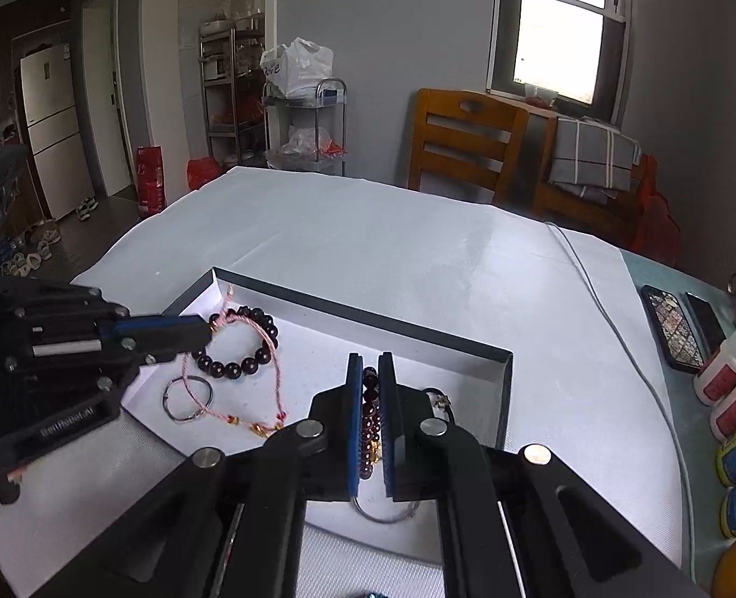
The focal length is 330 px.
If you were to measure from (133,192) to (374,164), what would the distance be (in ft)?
8.360

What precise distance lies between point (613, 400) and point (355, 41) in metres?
1.363

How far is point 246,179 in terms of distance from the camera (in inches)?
23.70

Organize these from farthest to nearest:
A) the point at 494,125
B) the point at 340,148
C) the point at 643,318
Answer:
1. the point at 340,148
2. the point at 494,125
3. the point at 643,318

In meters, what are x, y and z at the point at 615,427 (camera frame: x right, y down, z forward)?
(0.228, 0.122, 0.225)

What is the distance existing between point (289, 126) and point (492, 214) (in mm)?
1107

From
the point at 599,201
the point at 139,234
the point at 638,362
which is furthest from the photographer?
the point at 599,201

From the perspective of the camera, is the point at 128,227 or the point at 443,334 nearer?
the point at 443,334

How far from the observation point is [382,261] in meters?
0.403

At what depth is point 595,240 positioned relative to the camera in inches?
18.65

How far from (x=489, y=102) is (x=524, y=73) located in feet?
0.857

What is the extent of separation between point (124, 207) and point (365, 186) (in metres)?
2.705

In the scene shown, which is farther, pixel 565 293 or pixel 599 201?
pixel 599 201

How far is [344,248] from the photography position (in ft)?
1.380

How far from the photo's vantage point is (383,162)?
1.308 meters

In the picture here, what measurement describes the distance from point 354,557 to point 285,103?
4.275 feet

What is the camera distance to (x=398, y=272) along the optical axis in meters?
0.387

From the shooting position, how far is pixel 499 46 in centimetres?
90.7

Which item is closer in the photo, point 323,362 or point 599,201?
point 323,362

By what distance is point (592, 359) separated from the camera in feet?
0.942

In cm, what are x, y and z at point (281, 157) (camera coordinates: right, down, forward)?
(-33.6, -54.5, 116.0)

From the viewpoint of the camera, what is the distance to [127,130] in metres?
1.778

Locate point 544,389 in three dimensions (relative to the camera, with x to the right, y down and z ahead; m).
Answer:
(0.161, 0.084, 0.264)
